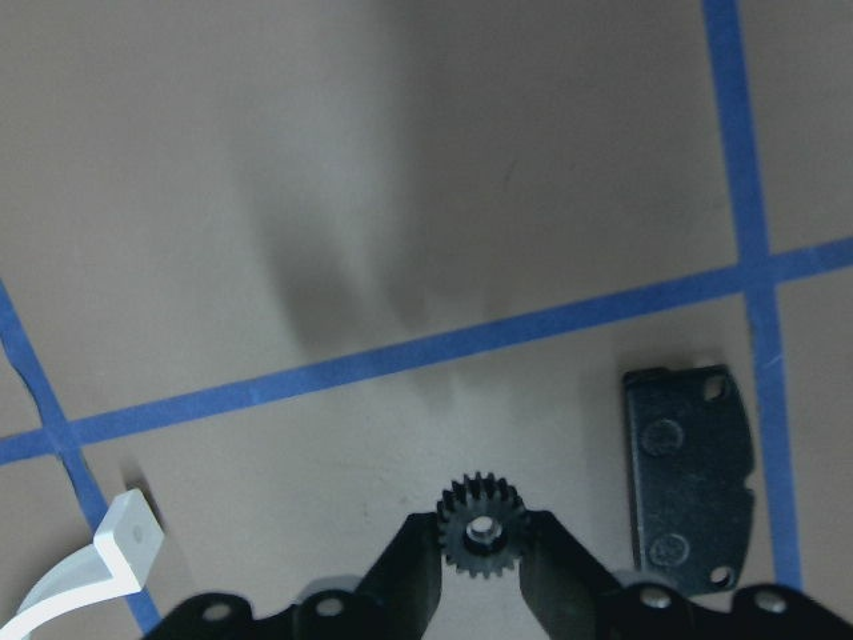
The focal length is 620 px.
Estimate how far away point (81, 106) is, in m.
0.184
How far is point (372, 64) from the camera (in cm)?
18.1
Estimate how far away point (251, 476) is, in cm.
22.1
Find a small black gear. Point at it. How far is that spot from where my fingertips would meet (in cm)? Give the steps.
Where the fingertips would meet: pixel (478, 544), depth ~ 16.0 cm
Small black gear: pixel (484, 519), depth ~ 15.0 cm
Ahead = object depth - fingertip depth = 15.0 - 16.0 = -1.0 cm
Right of the fingertips ~ 0.1 cm
Down from the fingertips ~ -1.0 cm
Distance = sqrt(ahead**2 + right**2 + down**2) = sqrt((-1.0)**2 + 0.1**2 + (-1.0)**2) = 1.4 cm
